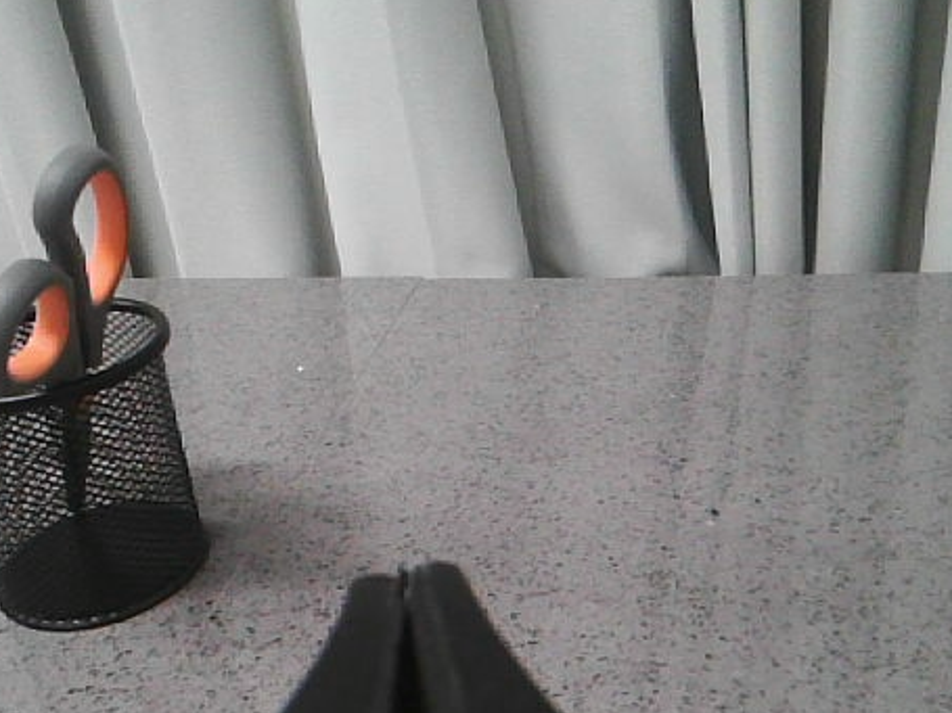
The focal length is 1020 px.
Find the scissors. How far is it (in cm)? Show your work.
Pixel: (72, 289)
Edge pixels: (12, 394), (116, 172)
Apparent size = √((116 − 12)² + (394 − 172)²) = 245 px
Real size ≈ 7.2 cm
Distance from the camera = focal length × real size ÷ apparent size = 1020 × 7.2 ÷ 245 = 30.0 cm
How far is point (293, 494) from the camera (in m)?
0.44
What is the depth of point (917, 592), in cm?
34.6
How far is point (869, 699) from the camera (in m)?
0.31
